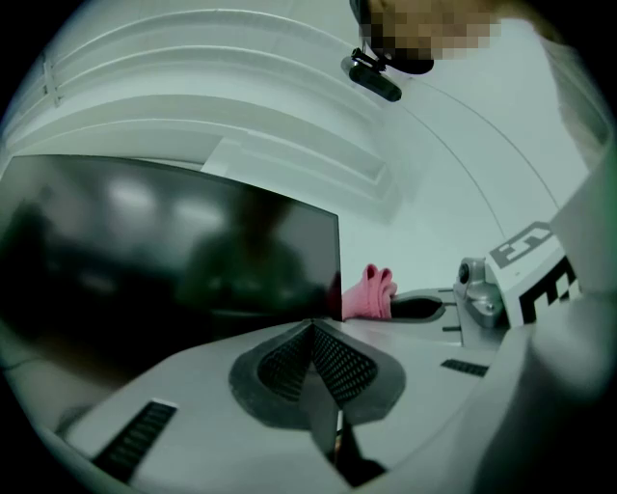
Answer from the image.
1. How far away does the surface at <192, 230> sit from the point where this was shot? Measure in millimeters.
Roughly 107 millimeters from the viewpoint.
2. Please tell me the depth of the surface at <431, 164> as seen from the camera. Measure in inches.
About 25.6 inches from the camera.
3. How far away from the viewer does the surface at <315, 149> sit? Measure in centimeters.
The surface at <315, 149> sits about 79.6 centimeters away.
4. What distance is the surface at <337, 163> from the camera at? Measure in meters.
0.857 meters or so.
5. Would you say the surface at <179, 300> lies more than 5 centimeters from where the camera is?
yes
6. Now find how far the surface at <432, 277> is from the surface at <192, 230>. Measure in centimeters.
roughly 89.0 centimeters
